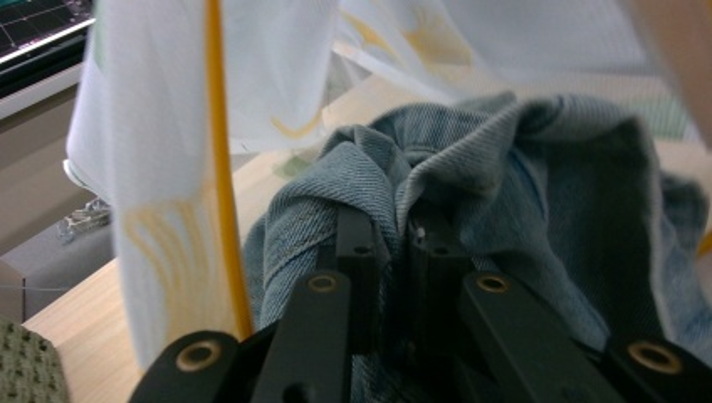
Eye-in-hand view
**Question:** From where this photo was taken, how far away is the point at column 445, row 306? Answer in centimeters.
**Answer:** 8.0 cm

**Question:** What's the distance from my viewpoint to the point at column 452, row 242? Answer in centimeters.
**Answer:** 8.3 cm

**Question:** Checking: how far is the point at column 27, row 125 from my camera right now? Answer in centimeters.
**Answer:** 117.9 cm

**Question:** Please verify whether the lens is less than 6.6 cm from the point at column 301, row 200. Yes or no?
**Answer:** no

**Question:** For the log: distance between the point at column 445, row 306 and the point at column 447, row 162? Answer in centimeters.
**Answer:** 3.7 cm

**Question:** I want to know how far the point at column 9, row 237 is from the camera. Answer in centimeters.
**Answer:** 123.8 cm

